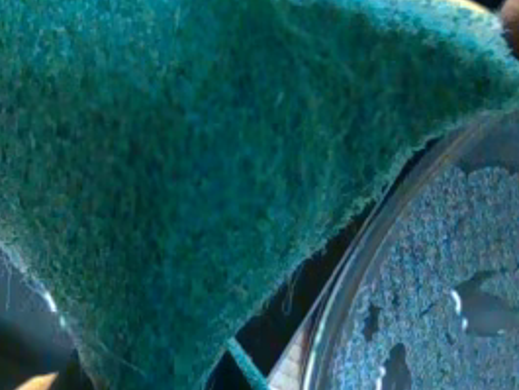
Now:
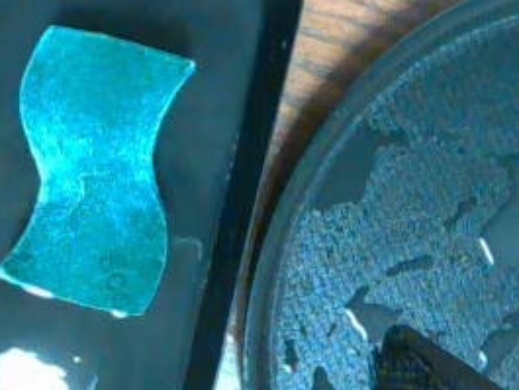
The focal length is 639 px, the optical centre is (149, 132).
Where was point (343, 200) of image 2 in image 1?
[499, 166]
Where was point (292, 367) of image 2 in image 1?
[368, 336]
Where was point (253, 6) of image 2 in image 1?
out of view
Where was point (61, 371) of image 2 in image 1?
hidden
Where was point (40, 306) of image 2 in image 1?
hidden
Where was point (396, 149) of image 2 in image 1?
out of view
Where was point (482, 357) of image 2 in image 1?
out of view
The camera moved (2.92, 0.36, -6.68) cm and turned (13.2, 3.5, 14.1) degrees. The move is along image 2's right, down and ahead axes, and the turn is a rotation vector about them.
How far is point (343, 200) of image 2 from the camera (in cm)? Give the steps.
Match in image 1: (499, 166)
Lens distortion: small
With the camera's turn undone = (499, 166) rotated by (-13.2, -3.5, -14.1) degrees = (473, 230)
Disparity in x = 473 - 343 = 130 px
Pixels from centre = 473 - 149 = 324 px
Depth = (focal length * move right - pixels from centre * move ahead) / disparity = (639 * 2.92 - 324 * (-6.68)) / 130 = (1865.88 - (-2164.32)) / 130 = 4030.2 / 130 = 31.0 cm
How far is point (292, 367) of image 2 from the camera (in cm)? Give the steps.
Match in image 1: (368, 336)
Lens distortion: small
With the camera's turn undone = (368, 336) rotated by (-13.2, -3.5, -14.1) degrees = (409, 443)
Disparity in x = 409 - 292 = 117 px
Pixels from centre = 409 - 149 = 260 px
Depth = (focal length * move right - pixels from centre * move ahead) / disparity = (639 * 2.92 - 260 * (-6.68)) / 117 = (1865.88 - (-1736.8)) / 117 = 3602.68 / 117 = 30.8 cm
